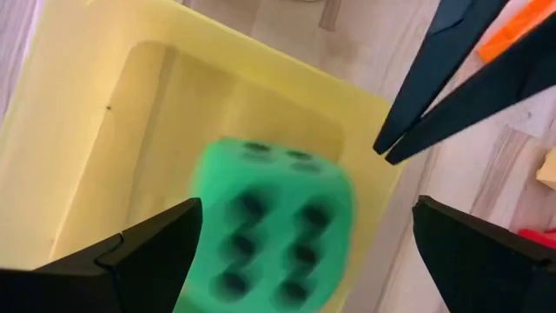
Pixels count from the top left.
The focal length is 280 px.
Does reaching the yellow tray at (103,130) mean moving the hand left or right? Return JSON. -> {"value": "left"}
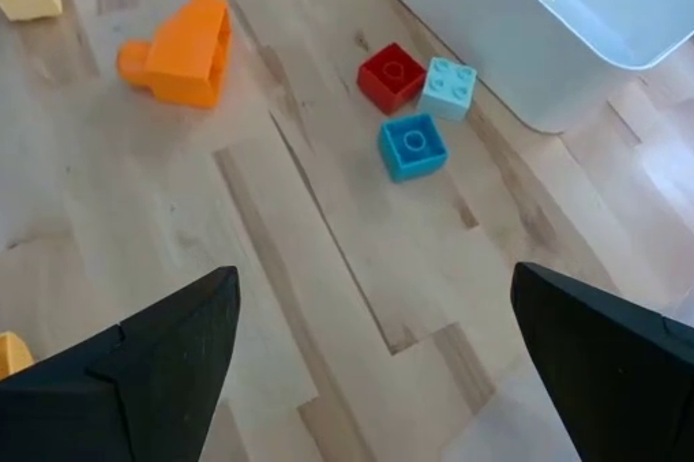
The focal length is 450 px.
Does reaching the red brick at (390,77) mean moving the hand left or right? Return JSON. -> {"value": "right"}
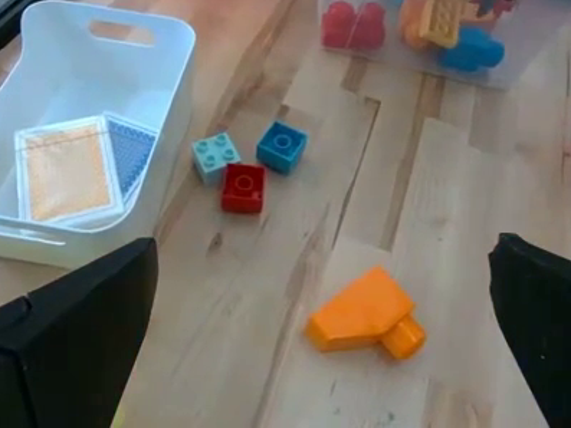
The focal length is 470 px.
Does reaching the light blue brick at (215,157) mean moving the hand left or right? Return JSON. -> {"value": "left"}
